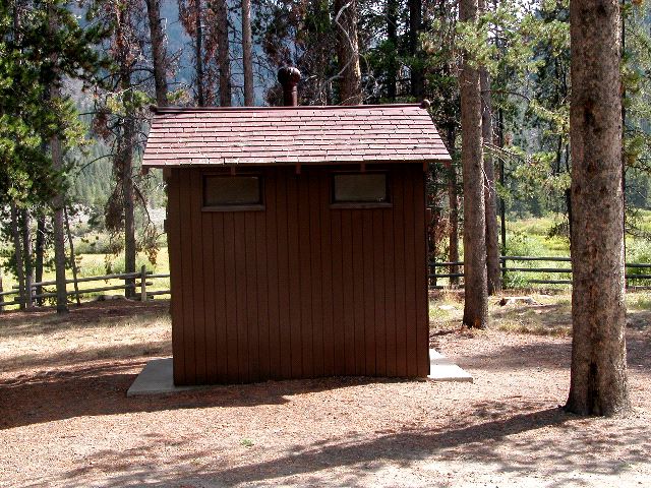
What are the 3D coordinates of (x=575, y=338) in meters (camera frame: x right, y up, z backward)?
(2.32, -0.87, -6.87)

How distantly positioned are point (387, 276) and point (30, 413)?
434 centimetres

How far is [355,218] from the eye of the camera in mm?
8789

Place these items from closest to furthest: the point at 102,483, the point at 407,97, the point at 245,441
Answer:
the point at 102,483, the point at 245,441, the point at 407,97

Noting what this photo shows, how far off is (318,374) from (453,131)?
13862 millimetres

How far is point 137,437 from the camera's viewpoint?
675 centimetres

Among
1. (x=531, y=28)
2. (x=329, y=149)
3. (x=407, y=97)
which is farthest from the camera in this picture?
(x=407, y=97)

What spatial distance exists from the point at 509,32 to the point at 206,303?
20.9 feet

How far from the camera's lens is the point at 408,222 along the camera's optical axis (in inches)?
345

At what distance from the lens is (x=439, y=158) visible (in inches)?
328

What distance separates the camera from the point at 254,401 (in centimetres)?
795

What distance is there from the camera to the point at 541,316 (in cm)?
1510

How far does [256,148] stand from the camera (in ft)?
28.2

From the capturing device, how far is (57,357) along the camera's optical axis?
12.6 metres

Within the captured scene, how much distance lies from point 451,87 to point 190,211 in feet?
43.1

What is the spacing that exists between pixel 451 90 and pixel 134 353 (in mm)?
12119

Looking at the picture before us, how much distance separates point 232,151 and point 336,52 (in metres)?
9.06

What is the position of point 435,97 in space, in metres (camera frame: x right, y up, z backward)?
(3.10, 4.13, -20.77)

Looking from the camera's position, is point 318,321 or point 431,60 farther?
point 431,60

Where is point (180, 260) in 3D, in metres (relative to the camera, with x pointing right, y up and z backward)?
(-1.69, -0.20, -8.62)

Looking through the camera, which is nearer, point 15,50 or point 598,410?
point 598,410

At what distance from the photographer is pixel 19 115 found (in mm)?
9805

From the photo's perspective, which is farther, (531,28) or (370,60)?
(370,60)
